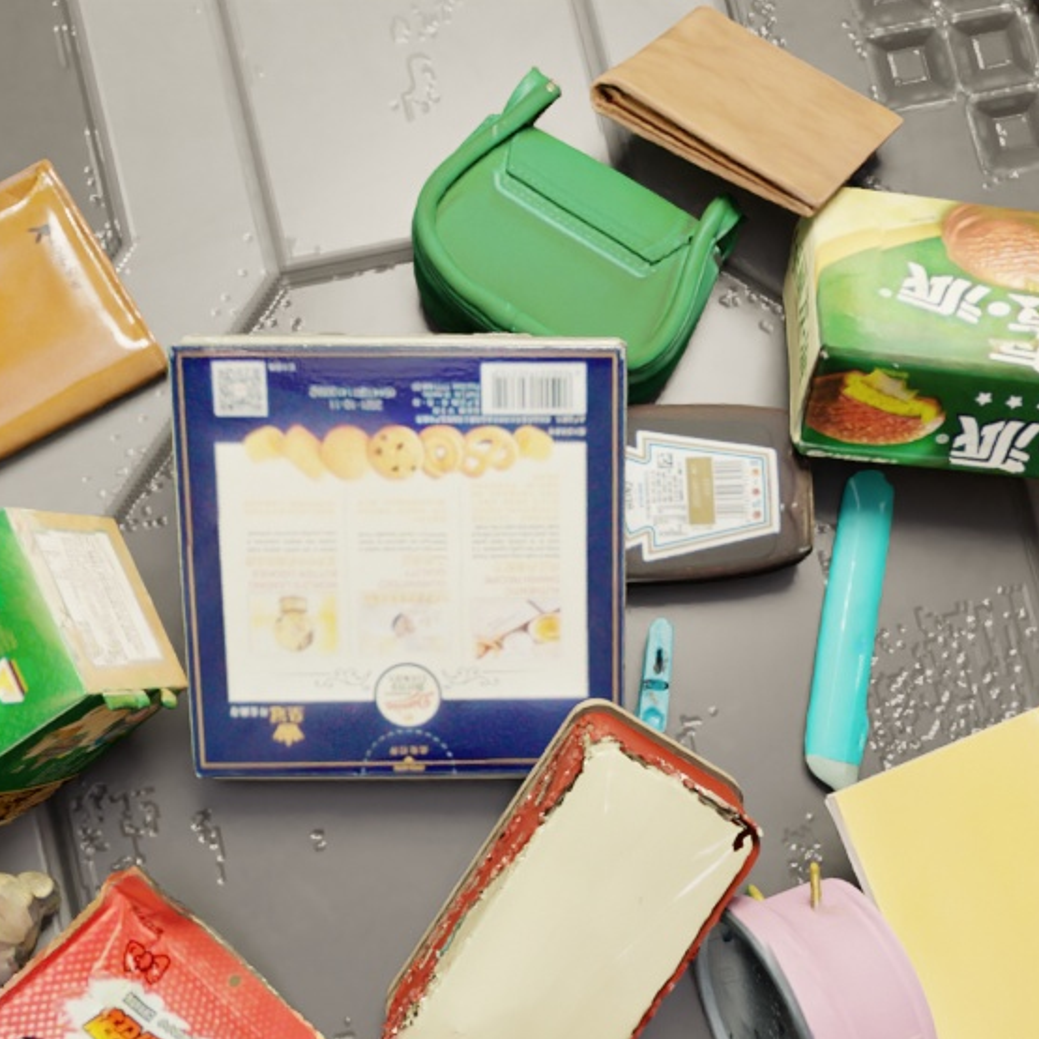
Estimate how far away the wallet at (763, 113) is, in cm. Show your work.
Edges: (636, 51), (852, 176)
Real size across the view ≈ 11.1 cm
Size in the image = √((852 - 636)² + (176 - 51)²) = 250 px
Focal length ≈ 1720 px
Depth = focal length · real size / size in the image = 1720 · 11.1 / 250 = 76.4 cm
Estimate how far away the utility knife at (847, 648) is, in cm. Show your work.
Edges: (865, 469), (829, 789)
Real size across the view ≈ 14.6 cm
Size in the image = √((865 - 829)² + (789 - 469)²) = 322 px
Depth = focal length · real size / size in the image = 1720 · 14.6 / 322 = 78.0 cm
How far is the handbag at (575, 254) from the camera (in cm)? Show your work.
Edges: (433, 171), (688, 344)
Real size across the view ≈ 13.6 cm
Size in the image = √((688 - 433)² + (344 - 171)²) = 308 px
Depth = focal length · real size / size in the image = 1720 · 13.6 / 308 = 75.9 cm
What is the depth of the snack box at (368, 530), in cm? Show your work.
Edges: (183, 556), (623, 556)
Real size across the view ≈ 18.3 cm
Size in the image = 623 - 183 = 440 px
Depth = focal length · real size / size in the image = 1720 · 18.3 / 440 = 71.5 cm
